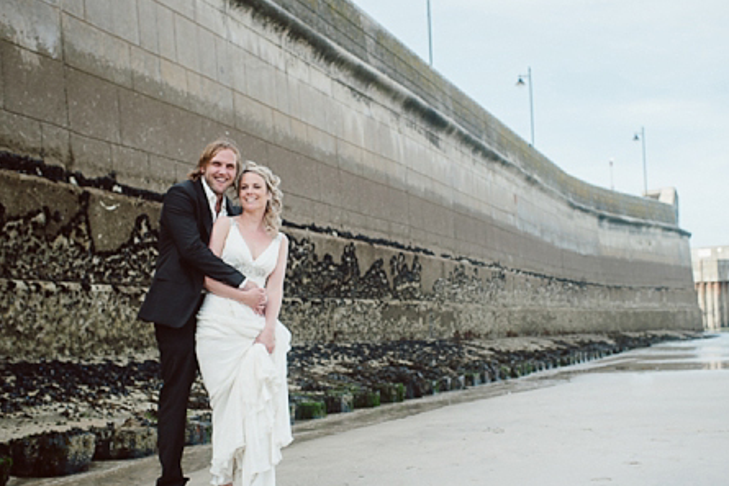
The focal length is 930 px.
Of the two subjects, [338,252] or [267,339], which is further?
[338,252]

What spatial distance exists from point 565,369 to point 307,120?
6402mm

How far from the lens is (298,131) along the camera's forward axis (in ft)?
36.3

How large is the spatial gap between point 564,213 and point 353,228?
53.8ft

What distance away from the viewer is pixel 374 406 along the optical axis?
27.8 feet

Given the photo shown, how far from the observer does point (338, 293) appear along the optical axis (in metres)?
11.4

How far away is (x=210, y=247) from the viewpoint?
3882 millimetres

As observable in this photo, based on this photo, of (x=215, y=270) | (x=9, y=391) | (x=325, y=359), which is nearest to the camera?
(x=215, y=270)

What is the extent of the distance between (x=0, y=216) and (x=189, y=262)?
104 inches

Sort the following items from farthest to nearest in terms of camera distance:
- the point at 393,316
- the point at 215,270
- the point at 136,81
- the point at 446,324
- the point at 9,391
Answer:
the point at 446,324 → the point at 393,316 → the point at 136,81 → the point at 9,391 → the point at 215,270

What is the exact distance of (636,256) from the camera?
3358cm

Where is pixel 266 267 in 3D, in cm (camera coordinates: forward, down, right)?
(391, 10, -41)

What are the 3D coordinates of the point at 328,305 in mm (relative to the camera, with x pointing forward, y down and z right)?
(10989, 737, -424)

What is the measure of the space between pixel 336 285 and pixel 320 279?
0.50 m

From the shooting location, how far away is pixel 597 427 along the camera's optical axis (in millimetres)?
5656

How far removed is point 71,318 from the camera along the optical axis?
253 inches

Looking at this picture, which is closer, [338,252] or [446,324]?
[338,252]

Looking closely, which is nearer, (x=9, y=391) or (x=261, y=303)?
(x=261, y=303)

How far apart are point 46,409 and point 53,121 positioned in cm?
224

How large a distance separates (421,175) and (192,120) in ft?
25.0

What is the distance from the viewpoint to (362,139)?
13.2 metres

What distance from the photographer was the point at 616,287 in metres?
31.4

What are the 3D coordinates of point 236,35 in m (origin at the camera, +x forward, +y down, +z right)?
(9.78, -2.17, -1.33)
